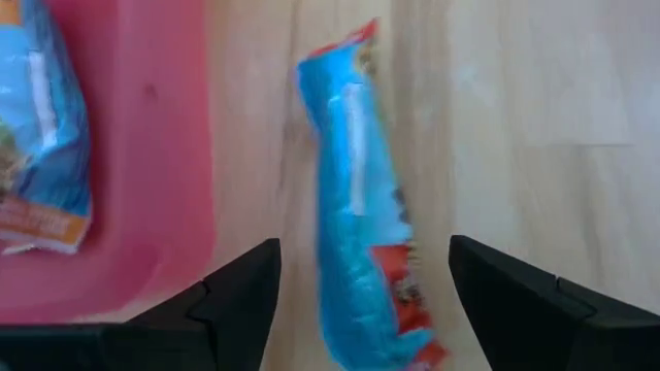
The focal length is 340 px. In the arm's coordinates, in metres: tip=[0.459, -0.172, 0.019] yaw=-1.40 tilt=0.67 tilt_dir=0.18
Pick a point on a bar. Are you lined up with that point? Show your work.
Bar: pixel (355, 206)
Spot straight below the gripper: (363, 247)
Gap right in the image ≈ -0.002 m
Gap up in the image ≈ 0.011 m
Image right, in the arm's axes = (cos(yaw), sin(yaw)) = (cos(-1.40), sin(-1.40)) = (0.170, -0.985)
Image up, in the arm's axes = (-sin(yaw), cos(yaw)) = (0.985, 0.170)
Move = gap right · image right + gap up · image up = -0.002 · (0.170, -0.985) + 0.011 · (0.985, 0.170) = (0.010, 0.004) m
New position = tip + move = (0.459, -0.172) + (0.010, 0.004) = (0.469, -0.168) m
Length of the move = √(0.010² + 0.004²) = 0.011 m
Lined up (within 0.02 m)? 0.011 < 0.02, so yes
